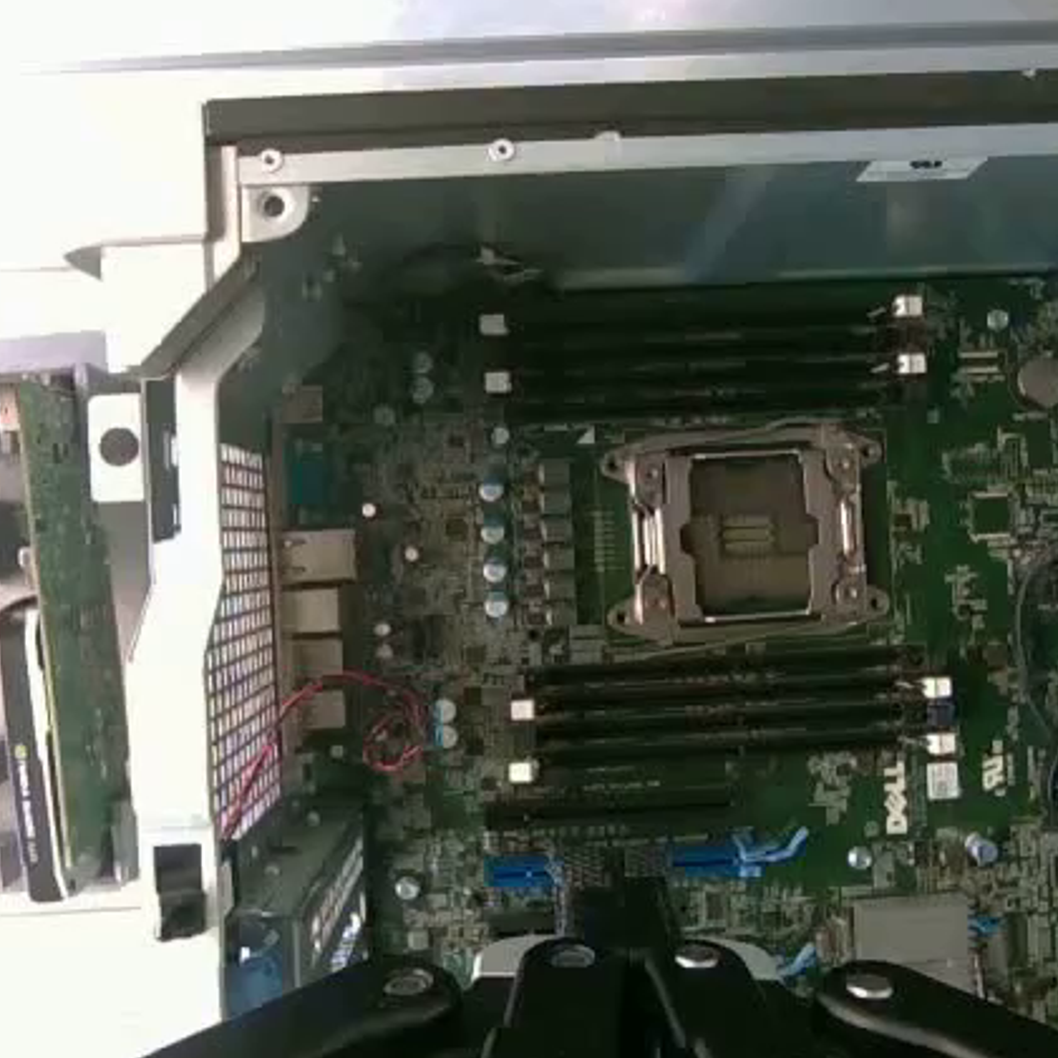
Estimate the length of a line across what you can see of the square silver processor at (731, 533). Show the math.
Physical size ~ 8.2 cm
Endpoints: (633, 540), (859, 525)
Size in the image = sqrt((859 - 633)**2 + (540 - 525)**2) = 226 px
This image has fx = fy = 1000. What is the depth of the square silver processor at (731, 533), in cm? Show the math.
Depth = focal length * physical size / size in the image = 1000 * 8.2 / 226 = 36.3 cm
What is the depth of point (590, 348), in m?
0.360
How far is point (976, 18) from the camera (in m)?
0.383
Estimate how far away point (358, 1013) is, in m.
0.092
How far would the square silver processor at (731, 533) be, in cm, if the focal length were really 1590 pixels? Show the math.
Depth = focal length * physical size / size in the image = 1590 * 8.2 / 226 = 57.7 cm
